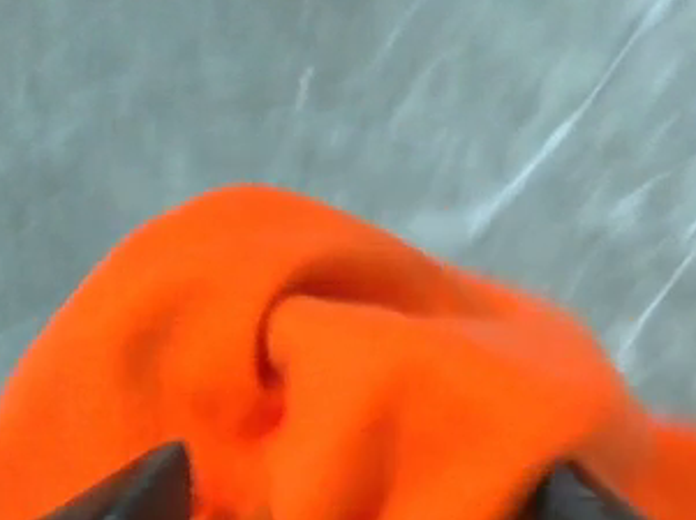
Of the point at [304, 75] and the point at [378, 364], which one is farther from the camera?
the point at [304, 75]
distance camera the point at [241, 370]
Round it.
6 in
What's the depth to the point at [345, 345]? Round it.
6 in
